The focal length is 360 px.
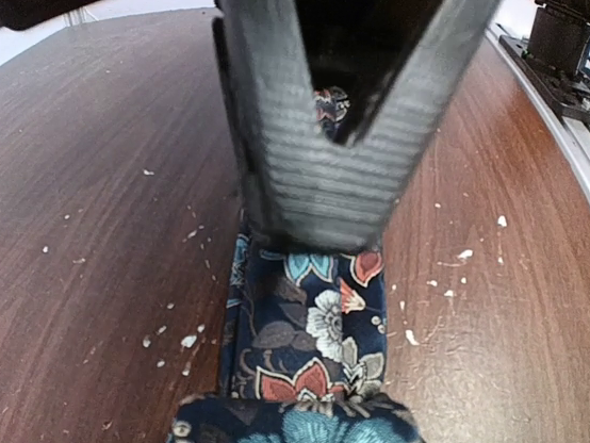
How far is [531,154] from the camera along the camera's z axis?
0.19m

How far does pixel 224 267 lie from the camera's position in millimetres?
136

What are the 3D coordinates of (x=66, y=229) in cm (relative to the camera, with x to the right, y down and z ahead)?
(-11.1, 0.4, 15.1)

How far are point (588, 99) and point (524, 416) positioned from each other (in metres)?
0.28

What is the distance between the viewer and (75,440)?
0.09 metres

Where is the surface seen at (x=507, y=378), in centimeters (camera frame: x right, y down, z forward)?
(7.3, 5.3, 10.0)

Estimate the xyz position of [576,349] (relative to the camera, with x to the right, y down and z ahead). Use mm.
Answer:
(109, 49, 103)

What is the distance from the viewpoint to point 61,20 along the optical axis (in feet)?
1.73

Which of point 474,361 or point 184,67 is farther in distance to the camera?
point 184,67

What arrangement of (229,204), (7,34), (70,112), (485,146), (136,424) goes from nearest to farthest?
(136,424)
(229,204)
(485,146)
(70,112)
(7,34)

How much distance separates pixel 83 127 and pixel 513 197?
27.7 cm

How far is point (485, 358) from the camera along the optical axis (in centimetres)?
10.6

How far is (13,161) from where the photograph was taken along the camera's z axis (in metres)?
0.20

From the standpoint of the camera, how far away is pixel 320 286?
0.12m

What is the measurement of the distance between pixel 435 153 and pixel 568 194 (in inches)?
3.35

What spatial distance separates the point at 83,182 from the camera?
0.18 m

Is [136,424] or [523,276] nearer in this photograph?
[136,424]

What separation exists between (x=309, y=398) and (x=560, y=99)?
0.30 m

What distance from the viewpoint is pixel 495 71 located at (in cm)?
28.6

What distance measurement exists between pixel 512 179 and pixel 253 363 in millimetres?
166

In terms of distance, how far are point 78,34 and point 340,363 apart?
618mm

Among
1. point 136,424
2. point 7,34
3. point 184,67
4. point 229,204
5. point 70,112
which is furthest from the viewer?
point 7,34

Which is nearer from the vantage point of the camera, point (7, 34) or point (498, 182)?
point (498, 182)
